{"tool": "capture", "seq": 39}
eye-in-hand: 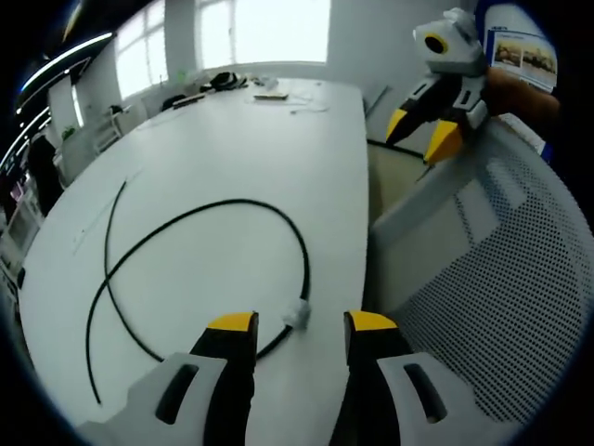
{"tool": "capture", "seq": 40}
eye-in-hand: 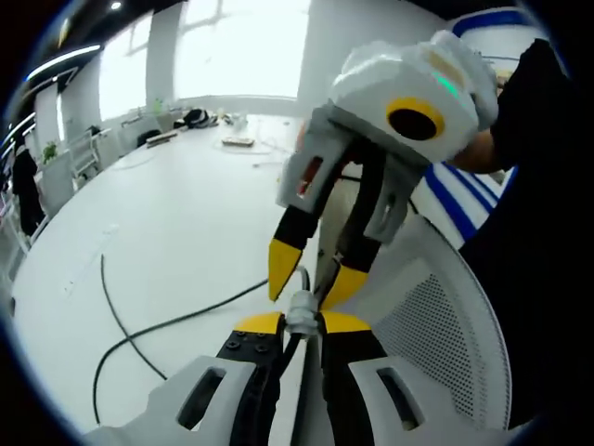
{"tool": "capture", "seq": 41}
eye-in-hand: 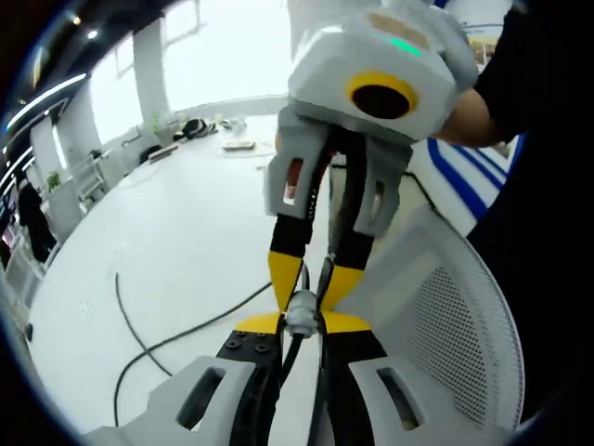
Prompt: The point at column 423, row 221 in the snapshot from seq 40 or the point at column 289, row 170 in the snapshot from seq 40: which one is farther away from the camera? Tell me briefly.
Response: That would be the point at column 423, row 221 in the snapshot from seq 40.

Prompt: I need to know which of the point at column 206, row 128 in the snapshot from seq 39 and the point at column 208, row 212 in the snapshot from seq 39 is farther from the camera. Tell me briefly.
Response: The point at column 206, row 128 in the snapshot from seq 39 is deeper.

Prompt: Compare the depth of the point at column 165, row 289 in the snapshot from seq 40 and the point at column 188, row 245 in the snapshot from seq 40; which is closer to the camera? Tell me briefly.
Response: The point at column 165, row 289 in the snapshot from seq 40 is the nearer one.

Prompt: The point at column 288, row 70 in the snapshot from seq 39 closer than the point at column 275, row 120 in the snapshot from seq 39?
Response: Nope

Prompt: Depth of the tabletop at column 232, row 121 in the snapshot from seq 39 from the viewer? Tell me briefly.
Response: It's about 23.1 in away.

